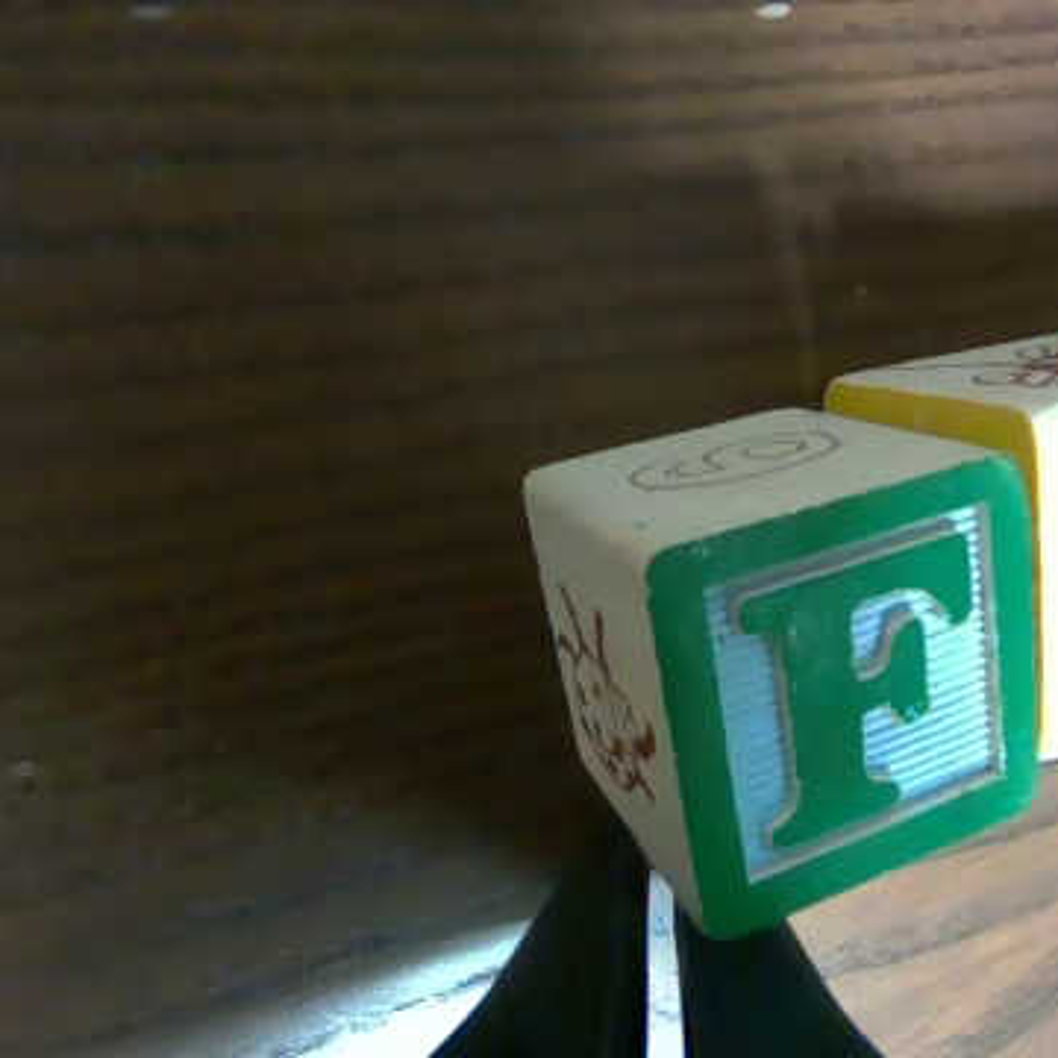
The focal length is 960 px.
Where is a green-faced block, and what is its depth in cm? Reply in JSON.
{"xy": [789, 548], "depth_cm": 6.4}
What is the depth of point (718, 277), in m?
0.089
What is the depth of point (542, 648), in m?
0.090
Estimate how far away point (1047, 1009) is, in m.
0.131
